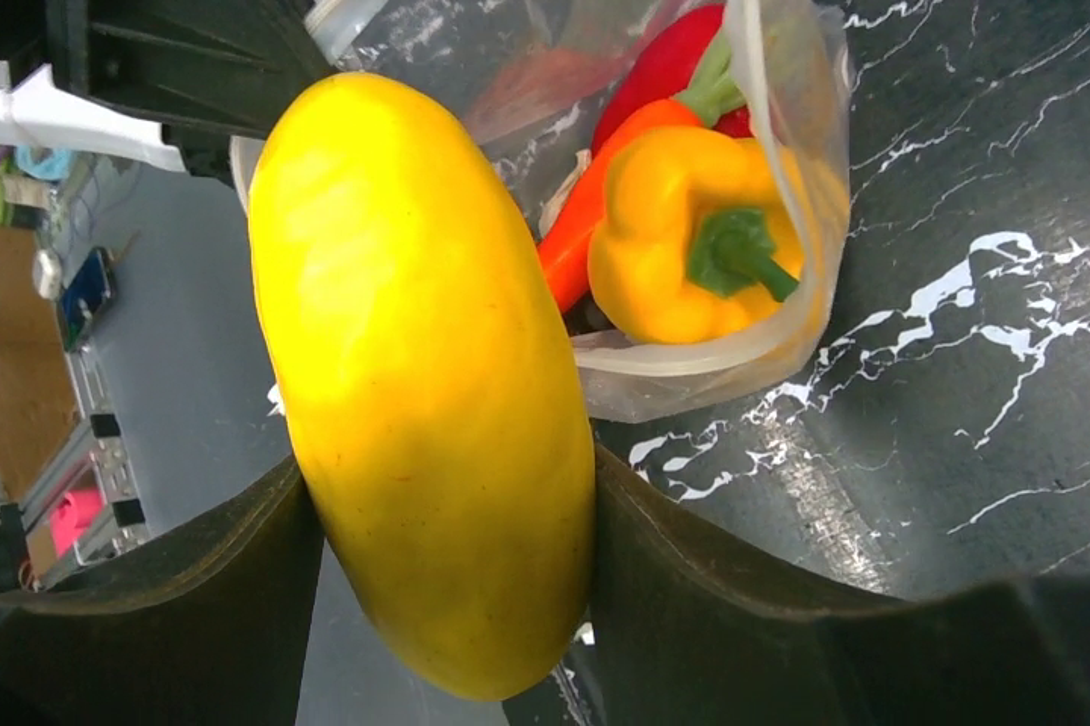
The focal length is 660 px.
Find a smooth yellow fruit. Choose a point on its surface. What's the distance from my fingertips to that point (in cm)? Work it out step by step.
Where the fingertips would meet: at (454, 454), depth ≈ 14.9 cm
Smooth yellow fruit: at (406, 309), depth ≈ 9.7 cm
Forward = object depth - fingertip depth = 9.7 - 14.9 = -5.2 cm
Right of the fingertips ≈ -0.6 cm
Down from the fingertips ≈ -2.8 cm
Total distance = √(forward² + right² + down²) = √((-5.2)² + (-0.6)² + (-2.8)²) = 5.9 cm
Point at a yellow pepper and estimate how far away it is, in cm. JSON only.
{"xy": [695, 260], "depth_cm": 20.0}
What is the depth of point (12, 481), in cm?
109.9
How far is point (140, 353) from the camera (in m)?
0.721
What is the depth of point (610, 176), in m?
0.206
